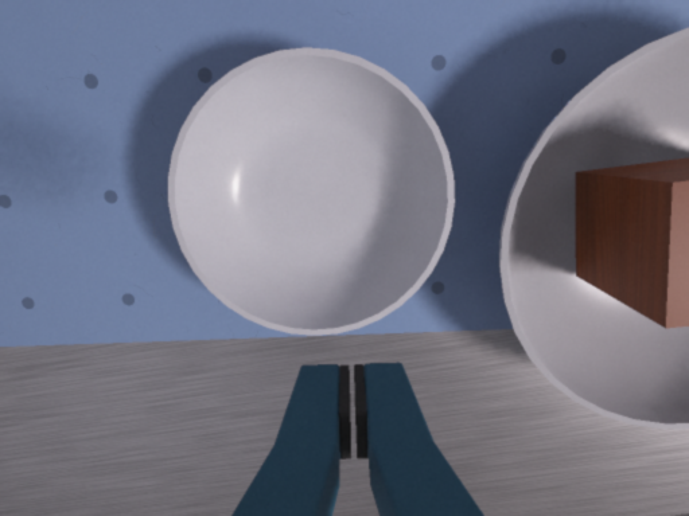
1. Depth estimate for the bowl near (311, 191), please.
Approximately 232 millimeters.
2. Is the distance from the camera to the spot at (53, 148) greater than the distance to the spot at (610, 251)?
Yes.
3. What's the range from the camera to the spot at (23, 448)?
Approximately 279 millimeters.
